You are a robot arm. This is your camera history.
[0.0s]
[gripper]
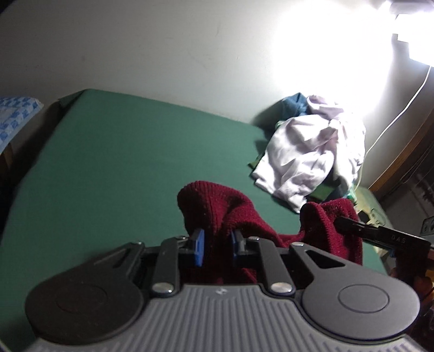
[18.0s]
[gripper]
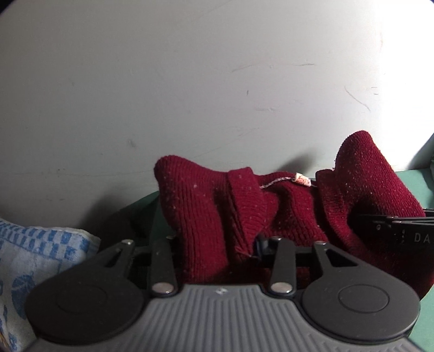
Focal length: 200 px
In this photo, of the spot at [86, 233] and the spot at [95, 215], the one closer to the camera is the spot at [86, 233].
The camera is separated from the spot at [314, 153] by 25 cm.
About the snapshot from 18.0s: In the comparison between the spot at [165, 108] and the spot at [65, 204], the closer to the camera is the spot at [165, 108].
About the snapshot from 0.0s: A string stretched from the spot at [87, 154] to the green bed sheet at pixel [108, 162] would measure 4 cm.
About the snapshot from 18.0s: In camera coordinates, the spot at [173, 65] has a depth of 16 cm.
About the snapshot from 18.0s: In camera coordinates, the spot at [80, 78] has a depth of 15 cm.
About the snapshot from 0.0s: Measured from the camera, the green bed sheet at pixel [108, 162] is 28 cm away.
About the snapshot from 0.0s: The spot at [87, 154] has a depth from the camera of 27 cm.
